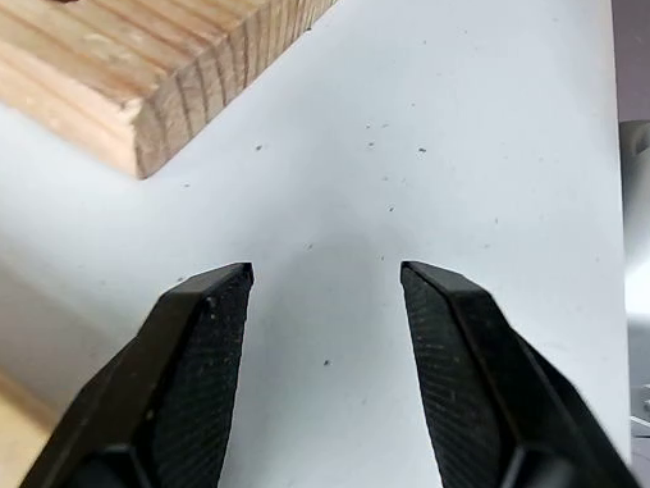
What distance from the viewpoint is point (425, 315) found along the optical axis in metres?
0.082

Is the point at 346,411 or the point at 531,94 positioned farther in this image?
the point at 531,94

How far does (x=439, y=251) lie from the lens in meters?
0.118

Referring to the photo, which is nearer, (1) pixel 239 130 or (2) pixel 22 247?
(2) pixel 22 247

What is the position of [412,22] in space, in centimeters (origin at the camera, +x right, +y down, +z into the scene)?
(3.7, -9.4, 16.8)

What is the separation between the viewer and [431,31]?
0.168m

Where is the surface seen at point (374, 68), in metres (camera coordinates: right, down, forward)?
(0.019, -0.067, 0.149)

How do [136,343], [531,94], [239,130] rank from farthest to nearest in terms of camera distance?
[531,94]
[239,130]
[136,343]

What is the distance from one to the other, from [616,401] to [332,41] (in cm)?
14.9

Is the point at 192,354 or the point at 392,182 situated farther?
the point at 392,182

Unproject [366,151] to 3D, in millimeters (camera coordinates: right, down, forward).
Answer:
(14, -31, 129)

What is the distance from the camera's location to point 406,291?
96 mm

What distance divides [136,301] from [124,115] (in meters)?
0.043

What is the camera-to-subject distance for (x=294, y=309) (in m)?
0.099

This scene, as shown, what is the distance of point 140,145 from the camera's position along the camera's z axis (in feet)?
0.309

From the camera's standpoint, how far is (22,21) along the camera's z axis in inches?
3.57

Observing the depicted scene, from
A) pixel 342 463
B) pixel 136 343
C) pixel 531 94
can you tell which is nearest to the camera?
pixel 136 343

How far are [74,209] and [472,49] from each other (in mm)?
163

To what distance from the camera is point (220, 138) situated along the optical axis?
0.118m

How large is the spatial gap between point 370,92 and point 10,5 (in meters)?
0.105

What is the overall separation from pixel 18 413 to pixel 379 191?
0.103 m

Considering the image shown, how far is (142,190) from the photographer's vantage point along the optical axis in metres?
0.105
